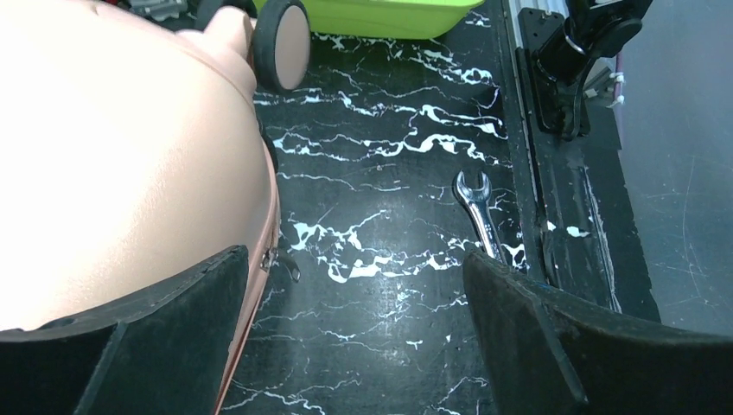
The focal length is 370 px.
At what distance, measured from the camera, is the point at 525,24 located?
523 mm

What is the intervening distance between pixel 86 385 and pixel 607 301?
477mm

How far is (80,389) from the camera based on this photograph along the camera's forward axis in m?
0.061

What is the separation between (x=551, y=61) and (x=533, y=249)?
24.6 cm

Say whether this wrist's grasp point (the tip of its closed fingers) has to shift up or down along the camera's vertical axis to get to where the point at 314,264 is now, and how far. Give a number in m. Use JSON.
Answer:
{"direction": "down", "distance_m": 0.034}

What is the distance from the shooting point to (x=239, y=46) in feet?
0.610

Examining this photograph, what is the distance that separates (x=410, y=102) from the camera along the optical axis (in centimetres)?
44.5

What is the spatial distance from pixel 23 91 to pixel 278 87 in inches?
4.50

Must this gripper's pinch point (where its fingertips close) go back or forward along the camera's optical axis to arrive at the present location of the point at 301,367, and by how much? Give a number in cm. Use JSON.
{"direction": "forward", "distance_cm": 18.0}

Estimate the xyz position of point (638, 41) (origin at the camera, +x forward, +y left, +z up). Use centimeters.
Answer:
(56.2, -42.5, 25.8)

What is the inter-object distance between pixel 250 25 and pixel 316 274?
0.747ft

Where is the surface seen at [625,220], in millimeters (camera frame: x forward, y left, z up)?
(446, -321, -12)

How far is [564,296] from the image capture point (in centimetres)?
9.7

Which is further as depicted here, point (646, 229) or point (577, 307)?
point (646, 229)

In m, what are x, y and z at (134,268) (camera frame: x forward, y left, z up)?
(0.126, 0.076, -0.019)

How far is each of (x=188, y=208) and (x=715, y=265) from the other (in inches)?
23.25

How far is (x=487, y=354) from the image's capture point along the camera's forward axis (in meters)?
0.121

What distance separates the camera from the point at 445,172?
422mm

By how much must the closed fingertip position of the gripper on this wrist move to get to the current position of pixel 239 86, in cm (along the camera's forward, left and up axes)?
(2.4, 5.3, 7.6)

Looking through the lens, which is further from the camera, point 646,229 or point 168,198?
point 646,229

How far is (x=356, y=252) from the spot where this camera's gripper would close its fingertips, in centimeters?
22.5

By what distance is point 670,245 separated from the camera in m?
0.448

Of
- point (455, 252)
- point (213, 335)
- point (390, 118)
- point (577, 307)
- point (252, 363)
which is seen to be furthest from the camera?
point (390, 118)

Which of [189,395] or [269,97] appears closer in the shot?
[189,395]

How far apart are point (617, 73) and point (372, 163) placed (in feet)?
1.294

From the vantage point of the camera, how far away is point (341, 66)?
444 millimetres

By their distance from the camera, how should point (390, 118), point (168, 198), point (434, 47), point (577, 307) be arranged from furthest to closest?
point (434, 47) > point (390, 118) > point (168, 198) > point (577, 307)
